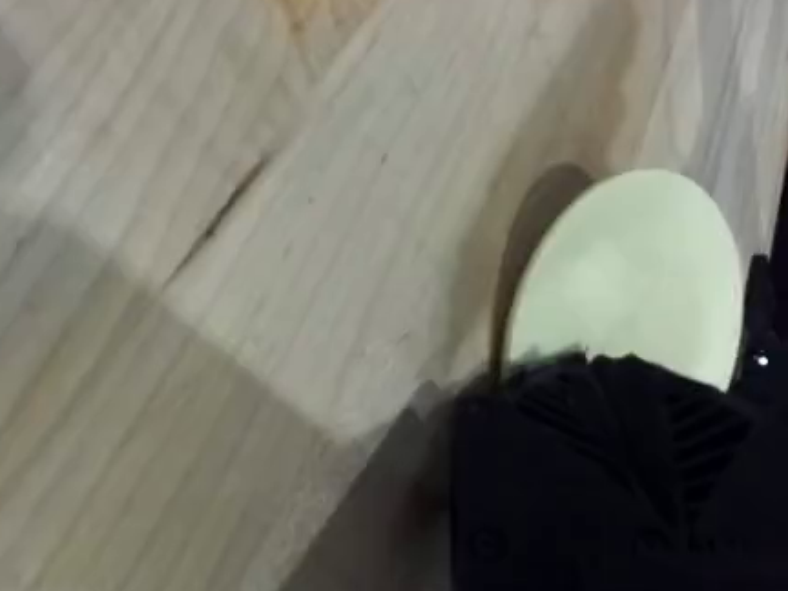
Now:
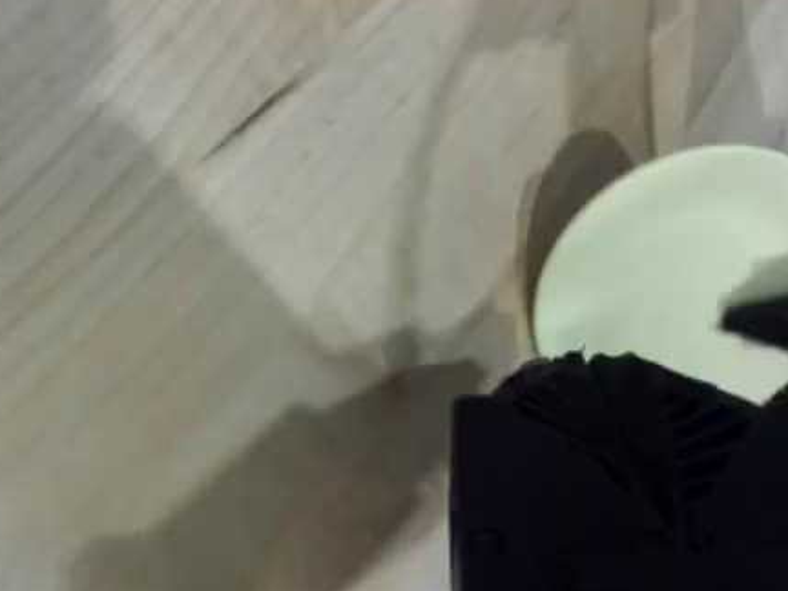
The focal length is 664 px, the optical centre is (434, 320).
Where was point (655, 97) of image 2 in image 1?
[615, 105]
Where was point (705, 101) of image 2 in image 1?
[655, 101]
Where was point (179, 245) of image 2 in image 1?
[153, 399]
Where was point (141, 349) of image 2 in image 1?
[121, 548]
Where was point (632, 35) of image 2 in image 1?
[589, 43]
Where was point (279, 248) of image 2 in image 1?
[274, 368]
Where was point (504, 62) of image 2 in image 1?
[480, 94]
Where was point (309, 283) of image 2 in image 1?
[312, 400]
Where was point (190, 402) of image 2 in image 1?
out of view
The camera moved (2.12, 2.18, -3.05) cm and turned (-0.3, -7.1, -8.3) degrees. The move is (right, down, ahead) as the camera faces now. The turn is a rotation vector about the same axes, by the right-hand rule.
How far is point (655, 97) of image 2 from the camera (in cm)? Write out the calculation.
Match in image 1: (615, 105)
Lens distortion: small
With the camera's turn undone = (615, 105) rotated by (0.3, 7.1, 8.3) degrees = (739, 127)
Disparity in x = 739 − 655 = 84 px
Pixels from centre = 739 − 434 = 305 px
Depth = (focal length × move right − pixels from centre × move ahead) / disparity = (664 × 2.12 − 305 × (-3.05)) / 84 = (1407.68 − (-930.25)) / 84 = 2337.93 / 84 = 27.8 cm
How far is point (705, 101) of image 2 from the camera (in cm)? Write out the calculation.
Match in image 1: (655, 101)
Lens distortion: small
With the camera's turn undone = (655, 101) rotated by (0.3, 7.1, 8.3) degrees = (783, 127)
Disparity in x = 783 − 705 = 78 px
Pixels from centre = 783 − 434 = 349 px
Depth = (focal length × move right − pixels from centre × move ahead) / disparity = (664 × 2.12 − 349 × (-3.05)) / 78 = (1407.68 − (-1064.45)) / 78 = 2472.13 / 78 = 31.7 cm
